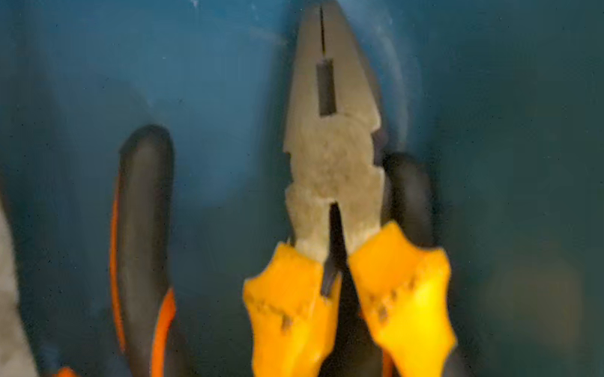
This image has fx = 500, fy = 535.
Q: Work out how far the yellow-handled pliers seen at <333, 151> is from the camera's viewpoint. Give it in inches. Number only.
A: 4.6
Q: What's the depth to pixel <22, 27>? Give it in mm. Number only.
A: 118
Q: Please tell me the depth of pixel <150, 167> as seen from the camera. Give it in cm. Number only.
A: 10.7
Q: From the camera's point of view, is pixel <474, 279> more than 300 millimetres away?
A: no
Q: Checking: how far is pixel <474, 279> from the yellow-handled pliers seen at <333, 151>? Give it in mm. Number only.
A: 44
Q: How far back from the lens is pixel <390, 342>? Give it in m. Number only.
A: 0.100
